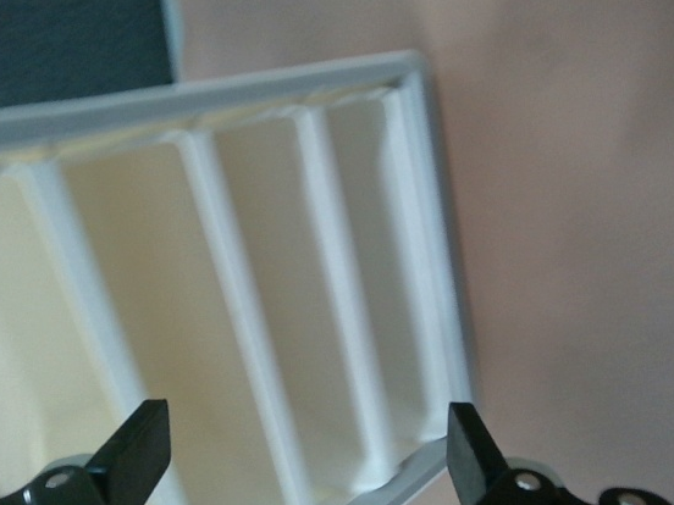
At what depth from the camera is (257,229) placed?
254 mm

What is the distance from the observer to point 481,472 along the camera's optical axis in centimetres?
11.6

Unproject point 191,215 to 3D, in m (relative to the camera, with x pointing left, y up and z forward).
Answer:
(0.070, 0.018, 0.227)

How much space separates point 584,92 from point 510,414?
0.725 feet

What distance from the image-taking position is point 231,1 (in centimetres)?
47.2

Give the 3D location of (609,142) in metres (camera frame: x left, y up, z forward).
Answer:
(-0.131, 0.053, 0.224)

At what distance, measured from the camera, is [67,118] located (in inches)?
7.23

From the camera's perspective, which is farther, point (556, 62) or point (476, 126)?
point (476, 126)

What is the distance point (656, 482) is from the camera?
260mm

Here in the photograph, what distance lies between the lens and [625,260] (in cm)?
23.5

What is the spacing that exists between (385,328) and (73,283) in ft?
0.646

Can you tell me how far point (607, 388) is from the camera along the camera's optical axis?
266 mm

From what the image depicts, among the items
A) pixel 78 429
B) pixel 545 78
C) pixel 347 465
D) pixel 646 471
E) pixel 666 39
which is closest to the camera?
pixel 666 39

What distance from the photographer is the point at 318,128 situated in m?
0.262

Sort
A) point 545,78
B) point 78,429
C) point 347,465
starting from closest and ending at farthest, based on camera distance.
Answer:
point 78,429 → point 545,78 → point 347,465

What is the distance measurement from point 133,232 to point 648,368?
0.868 feet

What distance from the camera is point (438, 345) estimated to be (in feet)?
1.120

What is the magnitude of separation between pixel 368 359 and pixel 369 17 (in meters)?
0.233

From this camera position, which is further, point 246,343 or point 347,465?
point 347,465

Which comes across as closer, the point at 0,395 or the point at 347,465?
the point at 0,395

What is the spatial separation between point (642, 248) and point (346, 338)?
17.1cm

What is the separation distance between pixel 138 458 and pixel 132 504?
11 mm

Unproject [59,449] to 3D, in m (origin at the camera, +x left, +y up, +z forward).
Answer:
(0.128, -0.091, 0.217)
